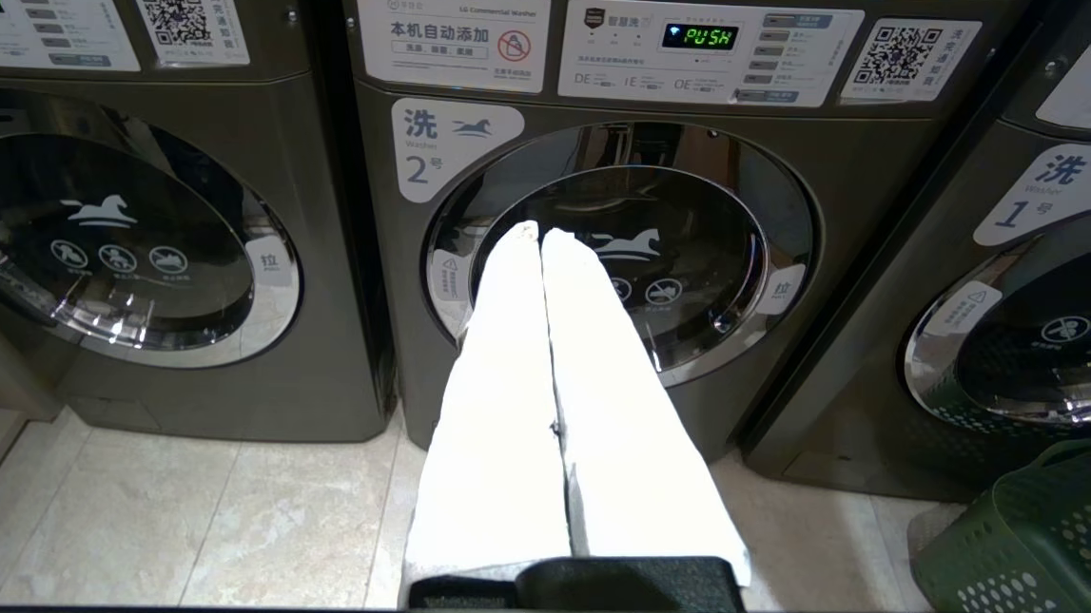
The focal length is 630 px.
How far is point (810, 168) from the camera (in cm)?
72.1
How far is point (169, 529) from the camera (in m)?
1.21
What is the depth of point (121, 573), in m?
1.16
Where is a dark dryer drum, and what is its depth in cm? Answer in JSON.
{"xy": [107, 167], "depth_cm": 80.0}
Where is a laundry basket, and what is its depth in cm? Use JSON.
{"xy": [1003, 565], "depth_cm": 94.9}
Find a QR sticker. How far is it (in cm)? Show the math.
Position in the image: (188, 10)
Edge pixels: (145, 23), (239, 22)
Apparent span = √((239 - 145)² + (23 - 22)²) = 94 px
Actual span ≈ 9.6 cm
Depth = focal length × actual span / apparent span = 630 × 9.6 / 94 = 64.3 cm
